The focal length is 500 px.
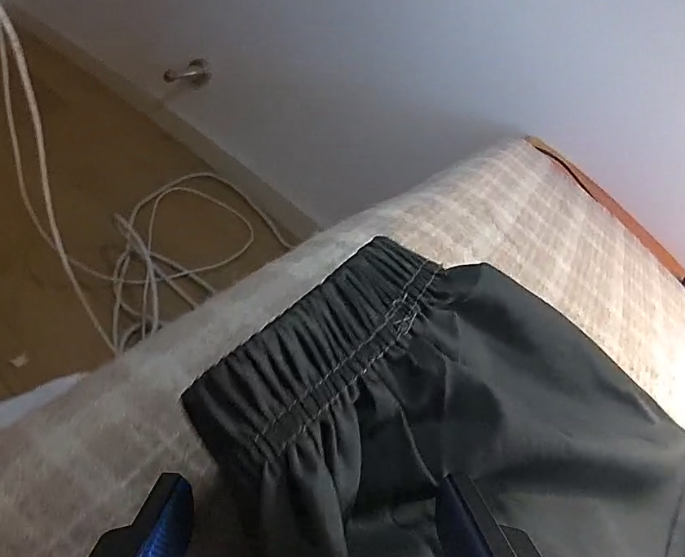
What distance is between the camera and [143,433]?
0.119 meters

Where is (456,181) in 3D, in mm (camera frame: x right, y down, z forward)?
(73, -63, 314)

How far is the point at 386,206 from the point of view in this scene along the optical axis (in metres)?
0.265

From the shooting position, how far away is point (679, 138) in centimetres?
43.4

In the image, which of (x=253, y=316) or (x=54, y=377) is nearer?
(x=253, y=316)

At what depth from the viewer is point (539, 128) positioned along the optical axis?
0.523 m

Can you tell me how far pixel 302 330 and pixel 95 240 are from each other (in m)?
0.570

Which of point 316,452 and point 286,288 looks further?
point 286,288

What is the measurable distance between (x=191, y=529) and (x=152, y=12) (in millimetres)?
866

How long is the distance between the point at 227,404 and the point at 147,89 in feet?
2.801

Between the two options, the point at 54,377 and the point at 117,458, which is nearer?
the point at 117,458

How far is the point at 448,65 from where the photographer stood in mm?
549

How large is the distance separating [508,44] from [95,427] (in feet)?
1.814

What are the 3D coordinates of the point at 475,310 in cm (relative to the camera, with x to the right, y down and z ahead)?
(4.5, 1.0, 16.8)

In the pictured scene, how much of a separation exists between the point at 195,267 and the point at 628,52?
0.580m

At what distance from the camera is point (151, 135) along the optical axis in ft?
2.574

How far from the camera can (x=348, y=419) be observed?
0.119 meters

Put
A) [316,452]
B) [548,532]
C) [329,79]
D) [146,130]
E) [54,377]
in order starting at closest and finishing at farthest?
1. [316,452]
2. [548,532]
3. [54,377]
4. [329,79]
5. [146,130]

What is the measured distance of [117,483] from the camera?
0.106 metres

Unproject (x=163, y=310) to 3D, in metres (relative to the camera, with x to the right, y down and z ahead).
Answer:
(-0.214, 0.035, 0.576)

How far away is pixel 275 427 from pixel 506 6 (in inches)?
21.46

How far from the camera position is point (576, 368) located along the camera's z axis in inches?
6.79

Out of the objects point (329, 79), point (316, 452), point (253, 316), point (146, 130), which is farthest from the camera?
point (146, 130)
